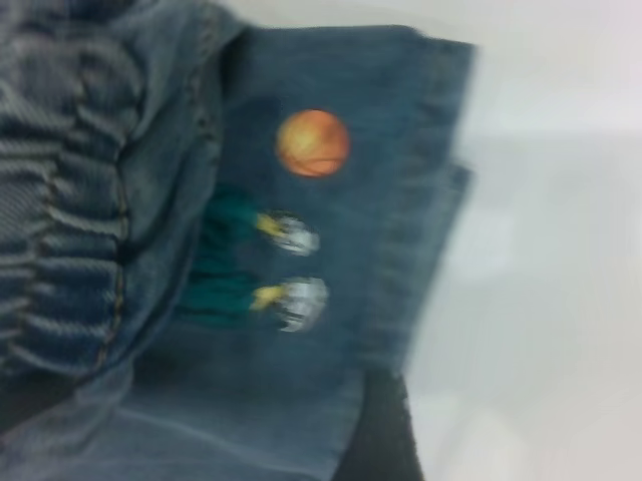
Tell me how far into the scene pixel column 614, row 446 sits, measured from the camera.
283 mm.

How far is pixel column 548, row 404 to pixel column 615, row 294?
59 mm.

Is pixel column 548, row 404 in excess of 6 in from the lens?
Yes.

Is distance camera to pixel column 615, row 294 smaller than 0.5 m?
Yes.

